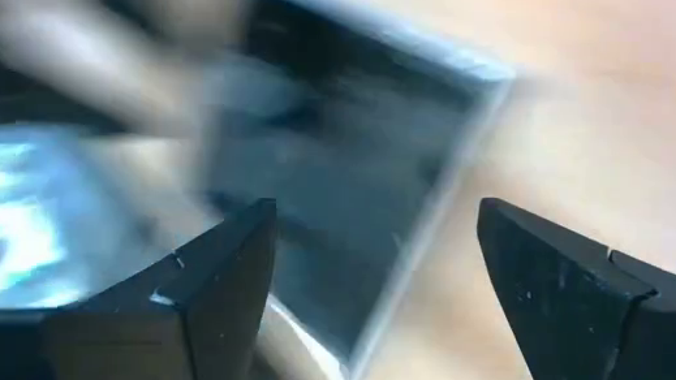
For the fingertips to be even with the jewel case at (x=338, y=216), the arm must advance 6cm.
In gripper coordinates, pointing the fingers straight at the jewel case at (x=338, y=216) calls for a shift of 2cm to the left and 3cm down.
